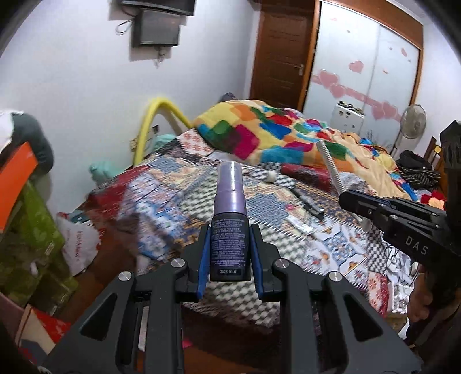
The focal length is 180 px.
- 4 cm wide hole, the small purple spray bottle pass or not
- Yes
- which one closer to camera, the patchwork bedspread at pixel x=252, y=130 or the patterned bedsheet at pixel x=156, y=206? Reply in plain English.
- The patterned bedsheet, by the look of it.
